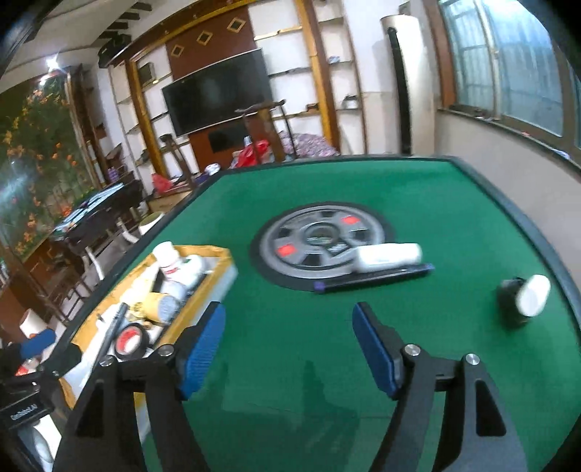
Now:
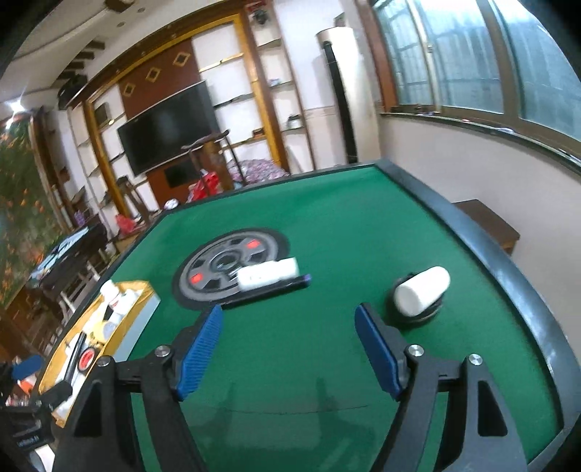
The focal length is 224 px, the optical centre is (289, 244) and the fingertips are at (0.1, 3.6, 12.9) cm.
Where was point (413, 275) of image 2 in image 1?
[523, 279]
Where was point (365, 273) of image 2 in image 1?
[473, 270]
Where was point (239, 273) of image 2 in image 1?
[360, 251]
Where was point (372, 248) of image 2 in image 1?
[473, 246]
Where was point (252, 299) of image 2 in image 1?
[367, 283]
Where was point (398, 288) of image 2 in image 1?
[521, 289]
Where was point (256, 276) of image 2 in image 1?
[376, 257]
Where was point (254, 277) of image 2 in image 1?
[376, 258]
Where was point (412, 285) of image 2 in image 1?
[535, 287]
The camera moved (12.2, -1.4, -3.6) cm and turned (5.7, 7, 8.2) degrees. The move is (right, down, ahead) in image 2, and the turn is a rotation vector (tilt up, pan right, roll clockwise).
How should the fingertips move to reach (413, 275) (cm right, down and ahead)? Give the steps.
Match in image 1: (523, 279)
Lens distortion: too large to triangulate
Depth by eye: about 22.7 cm
Right of the camera: about 14.2 cm
Down from the camera: about 3.6 cm
Offset = (right, down, depth) - fingertips = (14.2, 3.6, 22.7) - (0.1, 3.6, 12.9) = (14.1, 0.0, 9.8) cm
Between the fingers? no
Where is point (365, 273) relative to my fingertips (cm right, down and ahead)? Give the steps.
Match in image 1: (473, 270)
Lens distortion: too large to triangulate
Depth by eye: about 28.9 cm
Right of the camera: about 10.3 cm
Down from the camera: about 3.8 cm
Offset = (right, down, depth) - fingertips = (10.3, 3.8, 28.9) - (0.1, 3.6, 12.9) = (10.2, 0.2, 16.0) cm
Between the fingers? no
